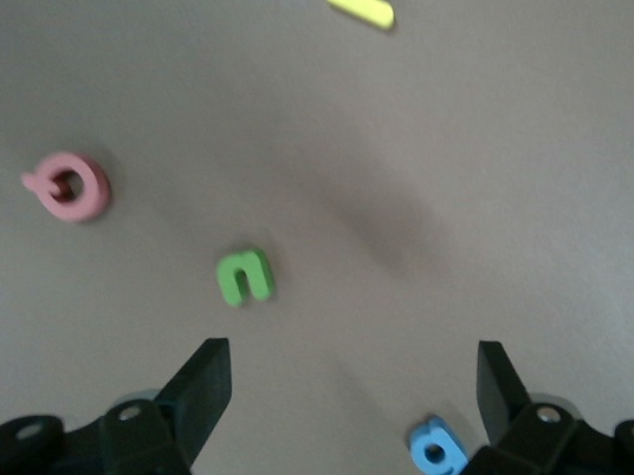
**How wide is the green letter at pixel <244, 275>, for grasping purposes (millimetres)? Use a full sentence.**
The green letter at pixel <244, 275> is approximately 25 millimetres in width.

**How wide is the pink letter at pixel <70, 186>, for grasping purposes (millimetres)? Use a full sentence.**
The pink letter at pixel <70, 186> is approximately 36 millimetres in width.

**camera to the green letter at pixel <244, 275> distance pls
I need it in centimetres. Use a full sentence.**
In camera coordinates, the green letter at pixel <244, 275> has a depth of 22.5 centimetres.

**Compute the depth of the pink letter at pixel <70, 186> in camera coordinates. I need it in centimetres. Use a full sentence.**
The camera sees the pink letter at pixel <70, 186> at a depth of 22.6 centimetres.

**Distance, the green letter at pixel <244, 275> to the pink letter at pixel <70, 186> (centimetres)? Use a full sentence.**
The green letter at pixel <244, 275> and the pink letter at pixel <70, 186> are 9.8 centimetres apart.

